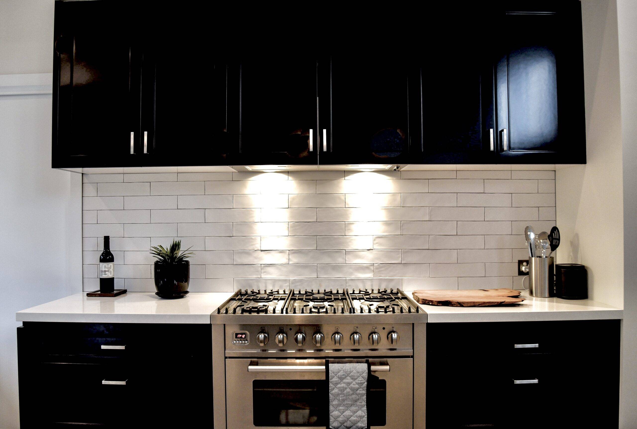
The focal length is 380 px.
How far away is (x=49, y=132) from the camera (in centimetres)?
247

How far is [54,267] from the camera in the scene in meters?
2.49

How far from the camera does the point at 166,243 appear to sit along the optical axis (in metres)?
2.49

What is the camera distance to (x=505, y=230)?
8.14ft

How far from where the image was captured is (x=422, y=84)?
6.91 feet

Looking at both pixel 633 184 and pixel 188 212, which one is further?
pixel 188 212

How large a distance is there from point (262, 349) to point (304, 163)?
99 centimetres

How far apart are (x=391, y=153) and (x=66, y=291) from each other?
2.23 meters

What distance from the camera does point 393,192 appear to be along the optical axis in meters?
2.48

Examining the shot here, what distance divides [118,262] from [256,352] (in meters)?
1.23

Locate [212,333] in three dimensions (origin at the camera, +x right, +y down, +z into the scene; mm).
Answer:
(-521, 583, 1872)

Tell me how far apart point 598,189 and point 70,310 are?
2.87 meters

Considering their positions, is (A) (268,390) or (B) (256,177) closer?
(A) (268,390)

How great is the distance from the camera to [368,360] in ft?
6.02

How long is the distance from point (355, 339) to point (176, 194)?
4.85 ft

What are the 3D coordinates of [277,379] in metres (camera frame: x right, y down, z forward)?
(-0.20, 0.79, 1.84)

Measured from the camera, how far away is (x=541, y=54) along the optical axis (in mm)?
2166

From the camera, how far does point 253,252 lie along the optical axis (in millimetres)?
2479

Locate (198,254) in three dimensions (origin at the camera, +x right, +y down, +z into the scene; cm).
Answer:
(-78, 26, 248)

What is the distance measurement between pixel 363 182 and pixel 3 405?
2725 mm

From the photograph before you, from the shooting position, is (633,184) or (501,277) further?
(501,277)
